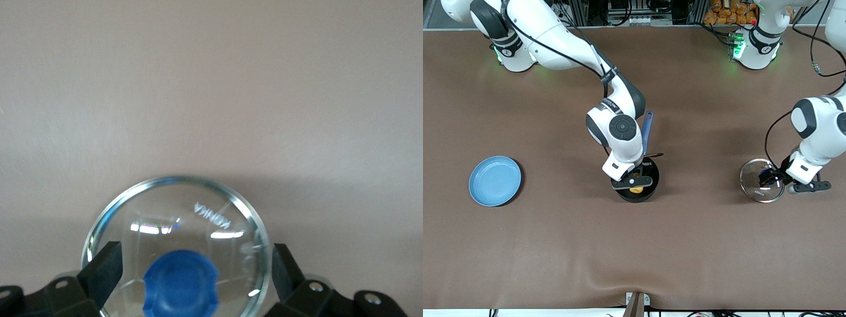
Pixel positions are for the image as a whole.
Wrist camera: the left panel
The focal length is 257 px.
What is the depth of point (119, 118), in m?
0.232
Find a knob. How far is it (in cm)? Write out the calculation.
Pixel: (181, 287)
Endpoints: (144, 283), (216, 283)
Span in the image = 216 - 144 = 72 px
Real span ~ 5.3 cm
Distance from the camera = focal length * real span / span in the image = 257 * 5.3 / 72 = 18.9 cm
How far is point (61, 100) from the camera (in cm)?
22.4
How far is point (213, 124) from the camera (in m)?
0.245
